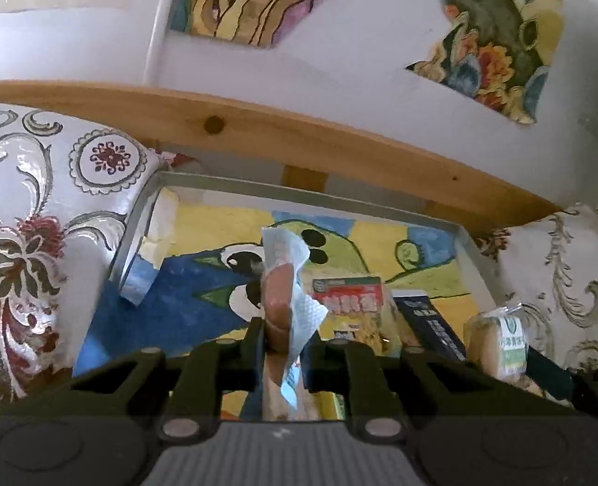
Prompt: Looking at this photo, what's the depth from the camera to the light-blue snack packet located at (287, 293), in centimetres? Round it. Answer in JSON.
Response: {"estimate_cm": 12}

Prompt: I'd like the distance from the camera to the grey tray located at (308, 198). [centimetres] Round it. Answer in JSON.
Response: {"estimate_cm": 35}

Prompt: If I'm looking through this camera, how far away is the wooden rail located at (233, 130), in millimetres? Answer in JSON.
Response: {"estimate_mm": 337}

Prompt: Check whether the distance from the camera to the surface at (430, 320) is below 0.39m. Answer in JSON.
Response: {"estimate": true}

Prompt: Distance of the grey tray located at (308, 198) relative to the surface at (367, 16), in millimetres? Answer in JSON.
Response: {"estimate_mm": 237}

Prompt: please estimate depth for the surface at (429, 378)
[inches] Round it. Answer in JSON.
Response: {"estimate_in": 3}

